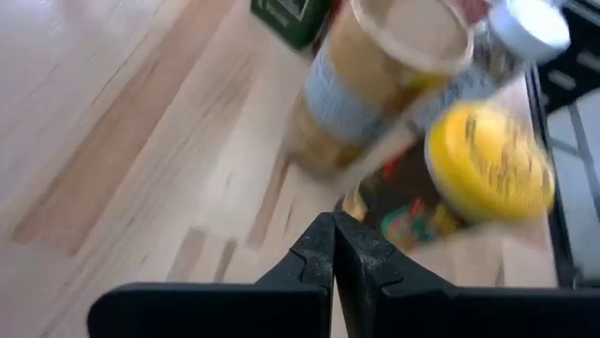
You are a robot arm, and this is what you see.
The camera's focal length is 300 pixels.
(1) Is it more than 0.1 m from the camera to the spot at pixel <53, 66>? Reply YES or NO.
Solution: YES
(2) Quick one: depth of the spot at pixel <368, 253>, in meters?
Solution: 0.072 m, roughly.
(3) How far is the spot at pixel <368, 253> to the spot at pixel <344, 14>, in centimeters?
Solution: They're about 9.6 cm apart.
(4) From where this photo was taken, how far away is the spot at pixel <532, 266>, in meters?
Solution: I'd say 0.236 m.
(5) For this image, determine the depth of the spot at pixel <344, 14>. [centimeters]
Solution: Roughly 12.2 cm from the viewpoint.
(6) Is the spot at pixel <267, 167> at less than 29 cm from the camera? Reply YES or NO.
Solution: YES
